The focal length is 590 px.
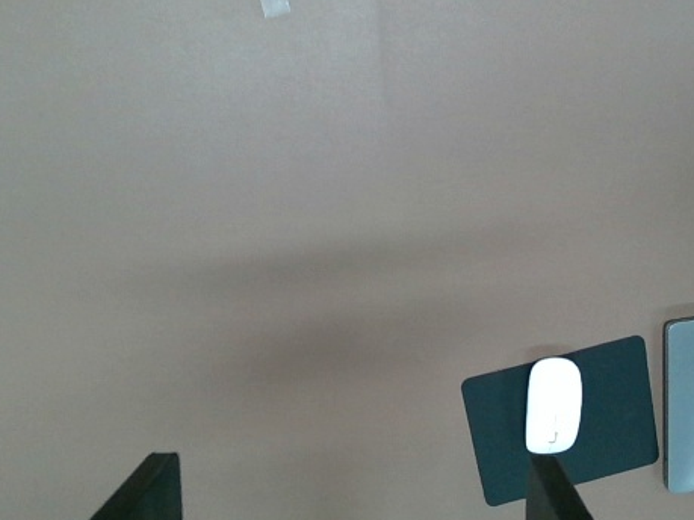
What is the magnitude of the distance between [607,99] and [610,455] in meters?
0.395

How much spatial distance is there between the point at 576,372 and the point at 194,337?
401 mm

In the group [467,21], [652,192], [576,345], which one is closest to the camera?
[467,21]

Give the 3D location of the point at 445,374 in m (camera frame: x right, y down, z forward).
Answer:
(0.105, 0.121, 0.620)

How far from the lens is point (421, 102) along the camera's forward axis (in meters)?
0.552

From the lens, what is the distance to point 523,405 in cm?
63.0

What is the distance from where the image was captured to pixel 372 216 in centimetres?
57.8

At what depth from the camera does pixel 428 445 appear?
0.640m

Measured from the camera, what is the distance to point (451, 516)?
26.08 inches

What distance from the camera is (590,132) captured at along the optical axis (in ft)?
1.841

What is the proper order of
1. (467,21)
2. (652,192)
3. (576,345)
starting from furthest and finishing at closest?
(576,345)
(652,192)
(467,21)

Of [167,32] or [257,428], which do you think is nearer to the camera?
[167,32]

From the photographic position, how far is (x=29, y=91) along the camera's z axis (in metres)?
0.545

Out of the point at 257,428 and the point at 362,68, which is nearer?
the point at 362,68

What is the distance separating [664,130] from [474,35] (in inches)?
8.55

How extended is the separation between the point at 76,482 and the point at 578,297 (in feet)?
1.851

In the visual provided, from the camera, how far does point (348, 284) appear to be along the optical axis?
0.595 meters

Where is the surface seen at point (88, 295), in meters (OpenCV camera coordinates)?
(-0.251, 0.034, 0.591)

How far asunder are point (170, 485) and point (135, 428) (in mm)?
521

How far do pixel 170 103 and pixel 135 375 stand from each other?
0.274 metres

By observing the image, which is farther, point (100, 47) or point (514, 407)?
point (514, 407)

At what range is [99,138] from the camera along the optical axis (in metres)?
0.556

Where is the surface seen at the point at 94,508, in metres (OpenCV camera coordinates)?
(-0.268, 0.265, 0.649)
